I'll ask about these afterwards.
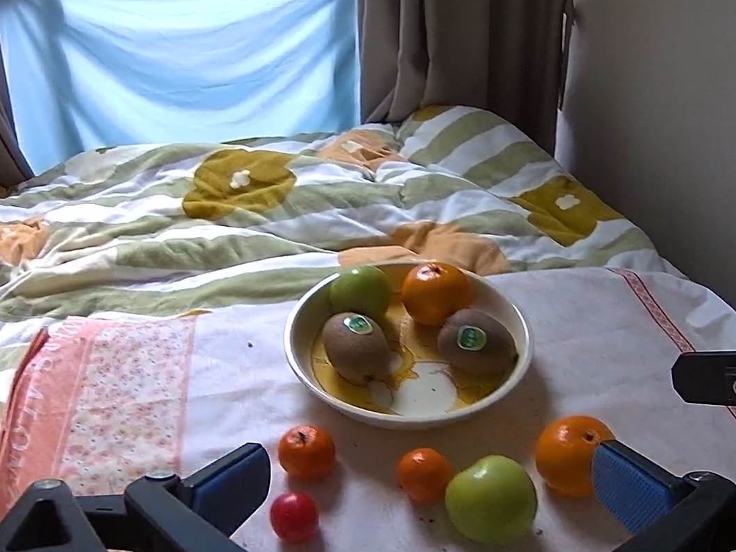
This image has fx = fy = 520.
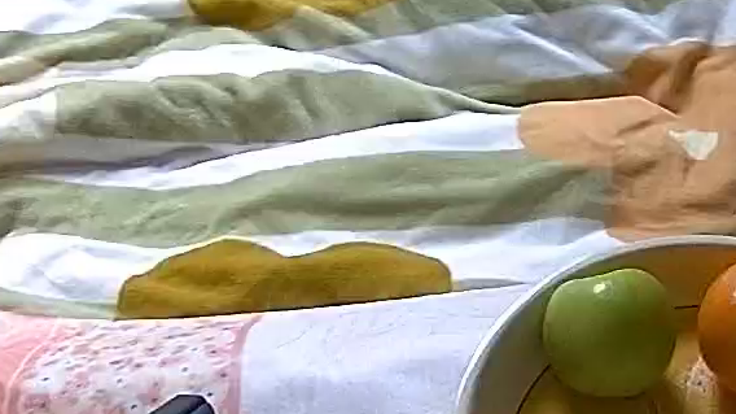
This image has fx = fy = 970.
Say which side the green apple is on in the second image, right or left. Right.
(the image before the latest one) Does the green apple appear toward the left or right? Right.
